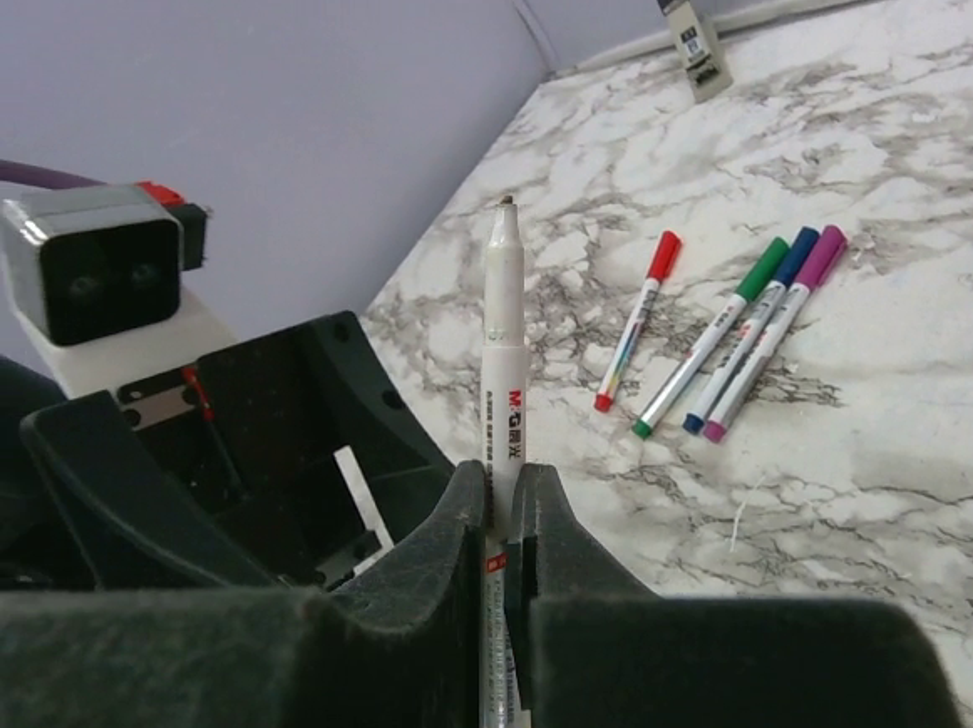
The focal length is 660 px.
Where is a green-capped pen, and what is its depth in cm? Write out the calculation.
Position in the image: (754, 283)
Endpoints: (638, 434), (785, 242)
Span in pixels = sqrt((785 - 638)**2 + (434 - 242)**2) = 242 px
True span ~ 14.0 cm
Distance = focal length * true span / span in pixels = 660 * 14.0 / 242 = 38.2 cm
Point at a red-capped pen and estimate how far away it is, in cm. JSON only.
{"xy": [667, 250], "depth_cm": 44.8}
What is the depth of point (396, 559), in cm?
9.1
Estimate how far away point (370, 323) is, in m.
0.70
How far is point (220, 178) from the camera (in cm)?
64.4
